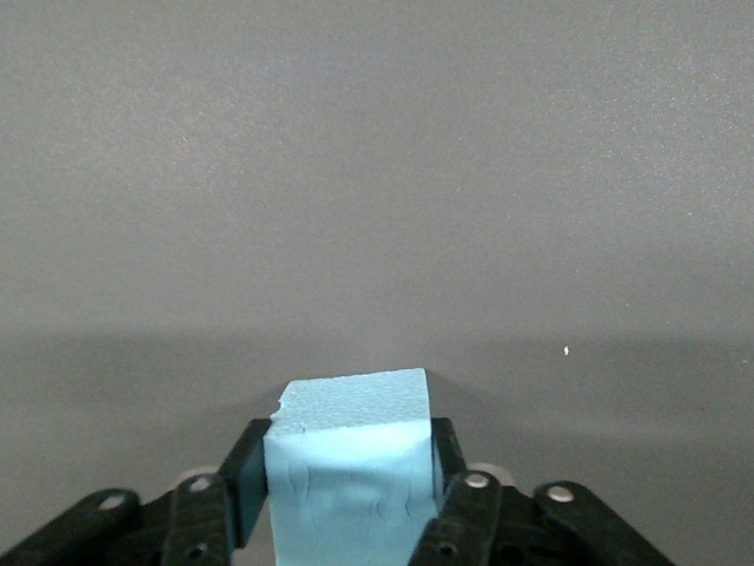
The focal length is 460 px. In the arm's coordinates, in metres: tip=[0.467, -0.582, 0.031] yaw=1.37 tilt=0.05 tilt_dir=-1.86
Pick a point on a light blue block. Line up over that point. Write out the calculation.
Light blue block: pixel (351, 473)
Spot straight below the gripper: (352, 460)
Gap right in the image ≈ 0.003 m
Gap up in the image ≈ 0.006 m (measured in the arm's xy plane; from this camera angle, the point appears below the landing spot)
Image right, in the arm's axes = (cos(yaw), sin(yaw)) = (cos(1.37), sin(1.37)) = (0.199, 0.980)
Image up, in the arm's axes = (-sin(yaw), cos(yaw)) = (-0.980, 0.199)
Move = gap right · image right + gap up · image up = 0.003 · (0.199, 0.980) + 0.006 · (-0.980, 0.199) = (-0.005, 0.004) m
New position = tip + move = (0.467, -0.582) + (-0.005, 0.004) = (0.462, -0.578) m
Distance to move = √((-0.005)² + 0.004²) = 0.006 m
Lined up before the move (within 0.02 m)? 0.006 < 0.02, so yes
